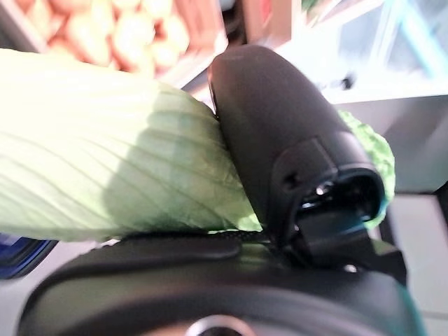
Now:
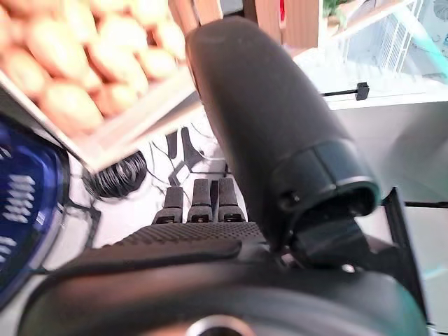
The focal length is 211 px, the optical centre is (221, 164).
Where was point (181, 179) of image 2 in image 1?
hidden
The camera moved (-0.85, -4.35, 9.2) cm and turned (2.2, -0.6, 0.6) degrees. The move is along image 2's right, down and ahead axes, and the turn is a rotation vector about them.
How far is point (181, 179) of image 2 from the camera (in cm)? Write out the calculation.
Match in image 1: hidden, so can't triangulate
Depth by eye ~ 122.2 cm
